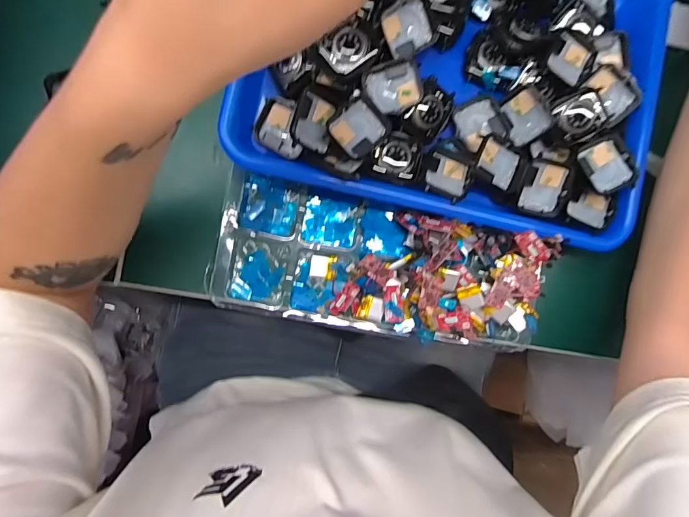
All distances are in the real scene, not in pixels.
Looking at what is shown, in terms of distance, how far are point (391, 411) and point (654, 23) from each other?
39.0 cm

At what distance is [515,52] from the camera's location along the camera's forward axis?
0.321 m

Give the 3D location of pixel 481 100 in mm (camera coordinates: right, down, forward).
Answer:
(108, -125, 328)

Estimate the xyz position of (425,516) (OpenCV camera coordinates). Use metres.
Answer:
(0.049, 0.158, 0.254)

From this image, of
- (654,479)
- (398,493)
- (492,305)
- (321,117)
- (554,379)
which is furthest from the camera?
(554,379)

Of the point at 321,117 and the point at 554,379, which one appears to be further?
the point at 554,379

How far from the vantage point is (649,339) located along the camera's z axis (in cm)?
28.6

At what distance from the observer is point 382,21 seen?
298mm

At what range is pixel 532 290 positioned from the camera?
1.060 feet

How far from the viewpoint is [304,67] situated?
29.2 cm

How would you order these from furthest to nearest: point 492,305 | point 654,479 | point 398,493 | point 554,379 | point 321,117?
point 554,379
point 492,305
point 321,117
point 398,493
point 654,479

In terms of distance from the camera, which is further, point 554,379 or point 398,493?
point 554,379

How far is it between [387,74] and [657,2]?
238 mm

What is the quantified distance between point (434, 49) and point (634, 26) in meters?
0.174

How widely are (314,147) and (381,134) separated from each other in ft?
0.166

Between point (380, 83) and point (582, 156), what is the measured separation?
16.7cm

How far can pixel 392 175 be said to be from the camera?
31.1cm

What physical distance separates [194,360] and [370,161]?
1.036ft

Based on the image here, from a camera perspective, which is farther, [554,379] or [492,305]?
[554,379]

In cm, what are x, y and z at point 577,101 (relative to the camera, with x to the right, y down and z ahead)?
(17.7, -11.9, 31.6)

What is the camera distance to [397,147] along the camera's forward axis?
307mm

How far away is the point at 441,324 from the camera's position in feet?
1.043

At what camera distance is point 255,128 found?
0.310 m
